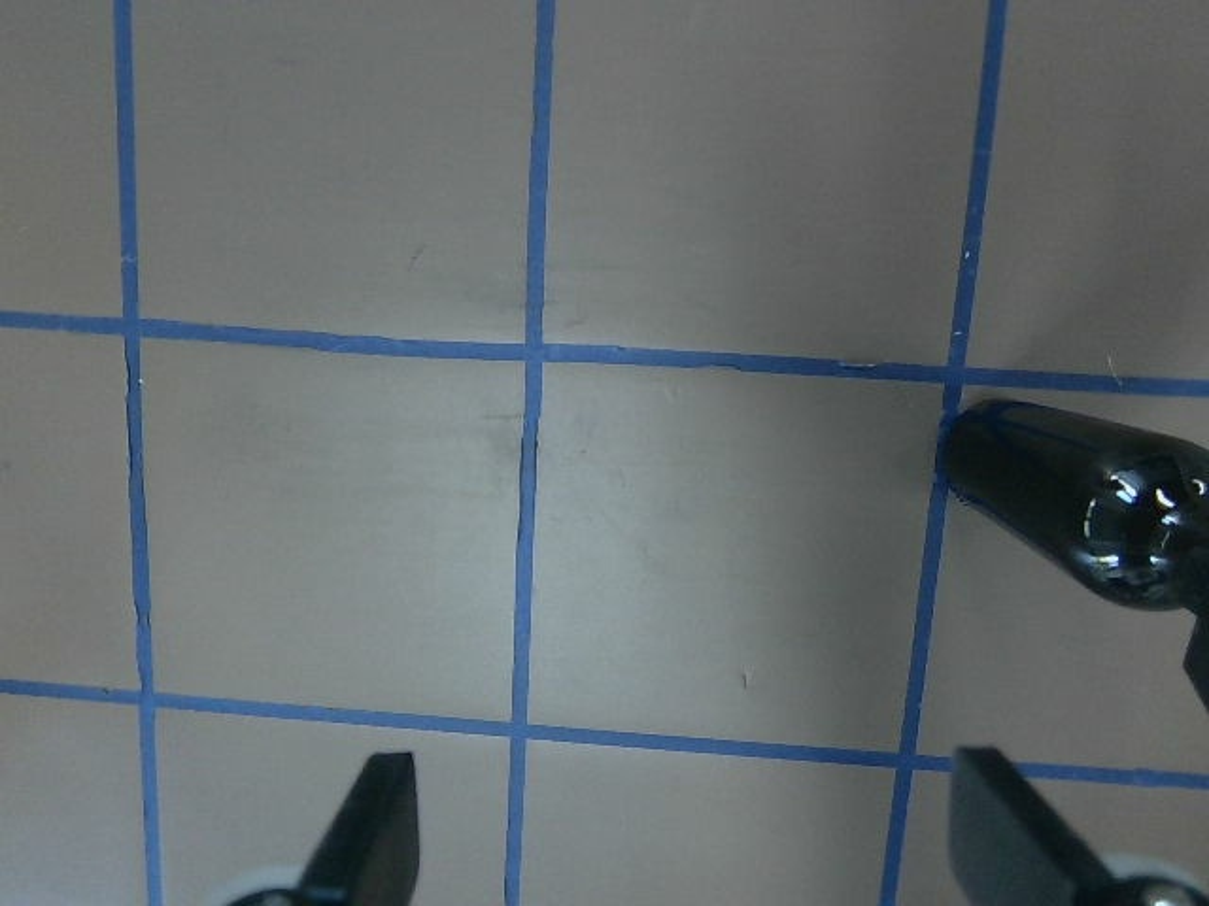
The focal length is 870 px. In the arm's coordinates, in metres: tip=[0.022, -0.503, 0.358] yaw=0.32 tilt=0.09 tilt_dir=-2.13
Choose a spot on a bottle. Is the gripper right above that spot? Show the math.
Bottle: at (1106, 495)
Where the gripper would land: (672, 455)
Offset right in the picture: about 0.173 m
Offset up in the picture: about 0.009 m, after correcting for the viewing angle (in raw pixels, the point is below the landing spot)
Picture right, in the arm's axes = (cos(yaw), sin(yaw)) = (cos(0.32), sin(0.32)) = (0.949, 0.315)
Picture up, in the arm's axes = (-sin(yaw), cos(yaw)) = (-0.315, 0.949)
Move = offset right * picture right + offset up * picture up = 0.173 * (0.949, 0.315) + 0.009 * (-0.315, 0.949) = (0.161, 0.063) m
New position = tip + move = (0.022, -0.503) + (0.161, 0.063) = (0.183, -0.440) m
Distance to move = sqrt(0.161^2 + 0.063^2) = 0.173 m
Lined up (within 0.02 m)? 0.173 >= 0.02, so no
